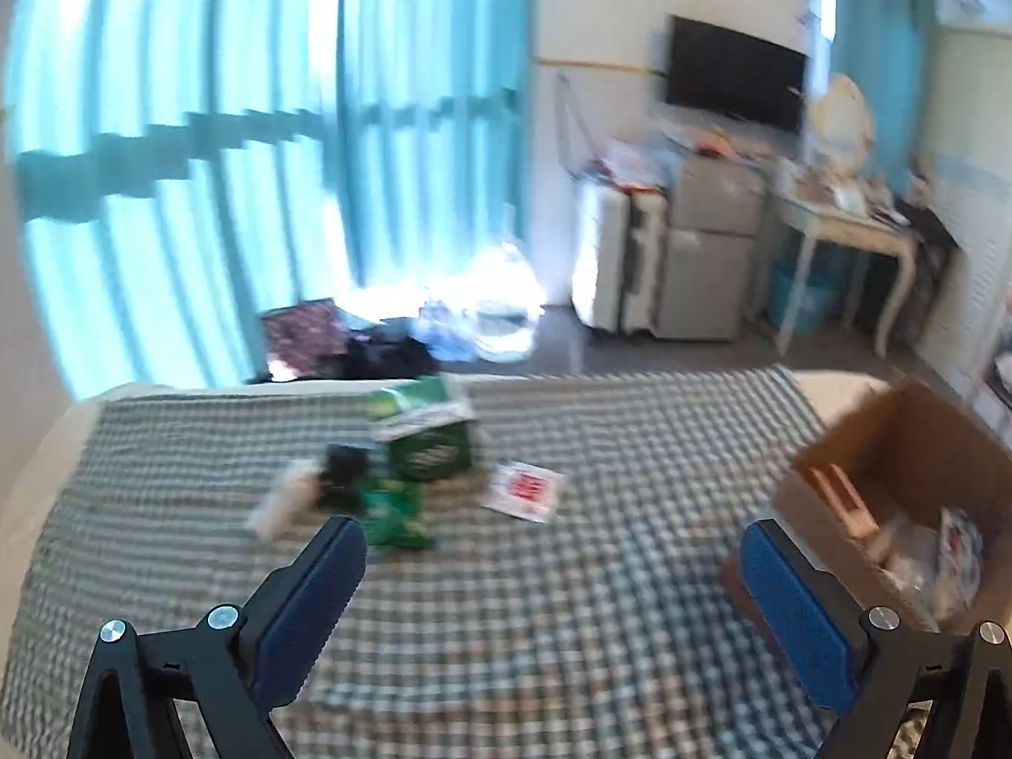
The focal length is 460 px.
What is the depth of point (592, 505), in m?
0.434
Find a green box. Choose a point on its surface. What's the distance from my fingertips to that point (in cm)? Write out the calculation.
Where the fingertips would meet: pixel (550, 510), depth ~ 13.1 cm
Green box: pixel (419, 423), depth ~ 40.6 cm
Forward = object depth - fingertip depth = 40.6 - 13.1 = 27.5 cm
Right of the fingertips ~ -12.0 cm
Down from the fingertips ~ -0.6 cm
Distance = sqrt(forward**2 + right**2 + down**2) = sqrt(27.5**2 + (-12.0)**2 + (-0.6)**2) = 30.0 cm
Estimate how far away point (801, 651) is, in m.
0.070
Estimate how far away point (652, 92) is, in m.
1.603
